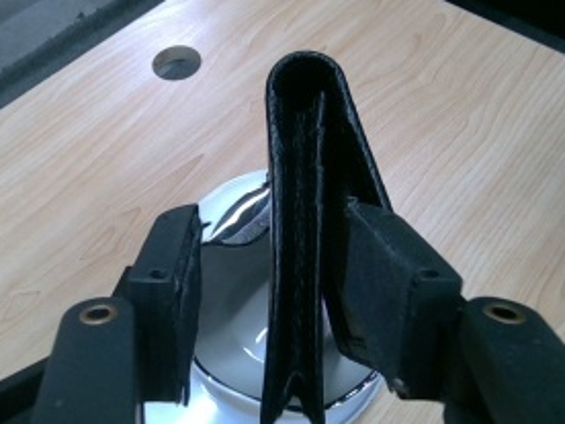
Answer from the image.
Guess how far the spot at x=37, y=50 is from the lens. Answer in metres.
Approx. 1.224 metres.
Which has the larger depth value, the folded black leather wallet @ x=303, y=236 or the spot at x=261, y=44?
The spot at x=261, y=44.
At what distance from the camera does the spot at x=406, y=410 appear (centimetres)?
Approx. 28.7 centimetres.
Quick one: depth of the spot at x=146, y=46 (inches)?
Approx. 17.4 inches.
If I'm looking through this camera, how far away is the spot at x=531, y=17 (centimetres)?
Approx. 124.8 centimetres.
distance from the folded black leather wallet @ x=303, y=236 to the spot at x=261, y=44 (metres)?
Approx. 0.384 metres.
